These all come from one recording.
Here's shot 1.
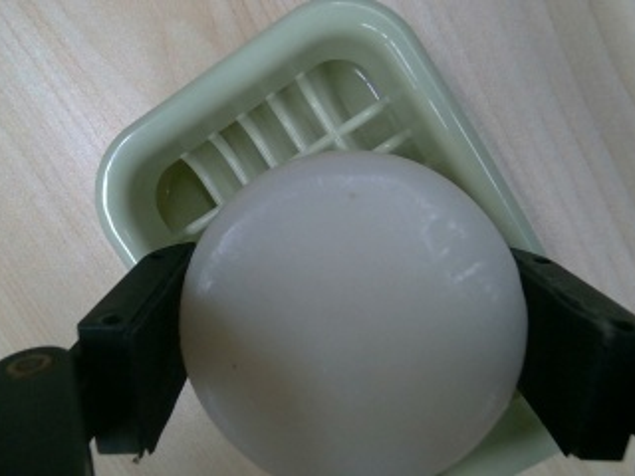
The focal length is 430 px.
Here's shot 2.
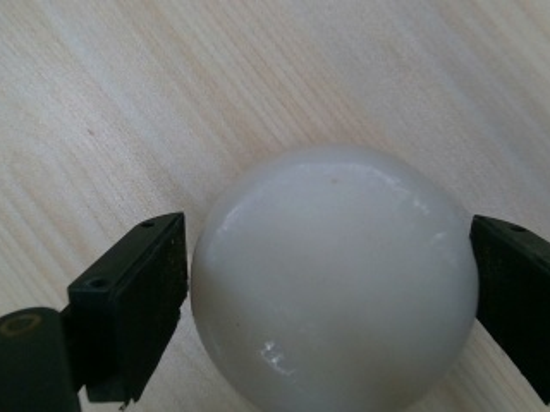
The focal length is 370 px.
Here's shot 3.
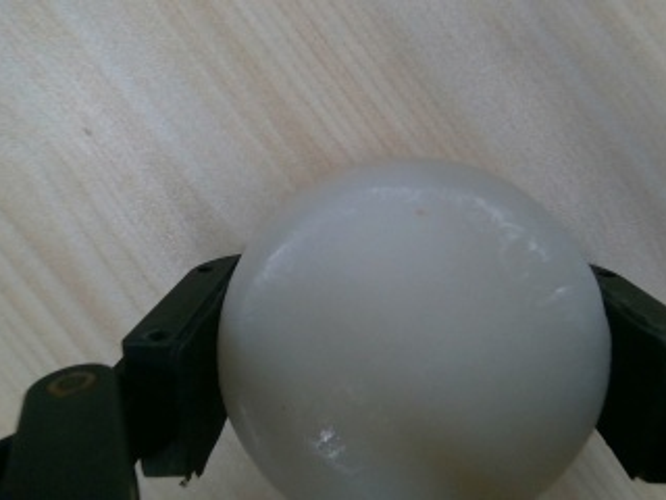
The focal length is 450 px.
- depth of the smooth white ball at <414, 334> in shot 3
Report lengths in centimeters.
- Approximately 6.7 cm.
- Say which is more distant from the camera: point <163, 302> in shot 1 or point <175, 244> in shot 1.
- Point <175, 244> in shot 1.
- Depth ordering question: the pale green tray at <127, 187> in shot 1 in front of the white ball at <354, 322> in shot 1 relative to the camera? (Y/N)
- N.
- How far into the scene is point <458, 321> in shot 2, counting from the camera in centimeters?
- Approximately 7.2 cm.
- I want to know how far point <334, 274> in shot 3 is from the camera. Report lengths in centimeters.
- Approximately 6.8 cm.
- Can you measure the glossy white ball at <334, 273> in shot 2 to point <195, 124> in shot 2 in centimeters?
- Approximately 6.3 cm.
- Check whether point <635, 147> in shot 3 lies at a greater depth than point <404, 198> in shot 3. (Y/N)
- Y.
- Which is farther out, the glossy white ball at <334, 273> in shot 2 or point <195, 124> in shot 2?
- Point <195, 124> in shot 2.
